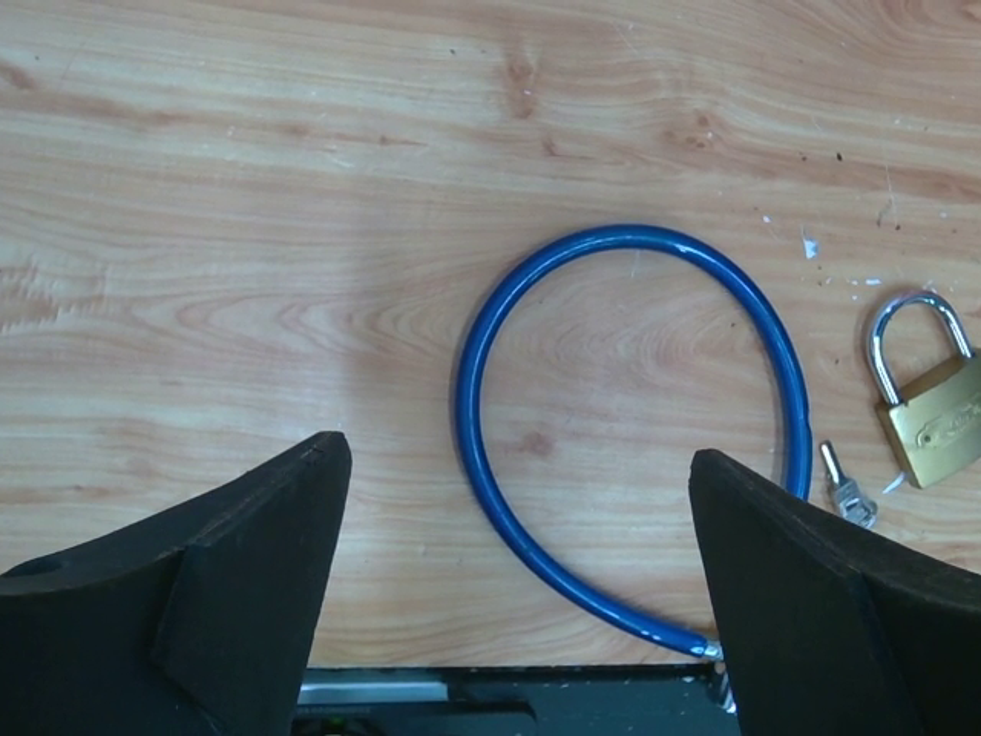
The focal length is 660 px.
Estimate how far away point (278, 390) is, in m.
0.301
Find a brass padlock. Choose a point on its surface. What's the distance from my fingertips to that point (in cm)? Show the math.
Where the fingertips would meet: pixel (517, 457), depth ≈ 14.9 cm
Brass padlock: pixel (949, 420), depth ≈ 34.8 cm
Forward = object depth − fingertip depth = 34.8 − 14.9 = 19.9 cm
Right of the fingertips ≈ 22.8 cm
Down from the fingertips ≈ 0.6 cm
Straight-line distance = √(forward² + right² + down²) = √(19.9² + 22.8² + 0.6²) = 30.3 cm
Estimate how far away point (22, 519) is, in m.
0.287
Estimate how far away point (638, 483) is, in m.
0.336
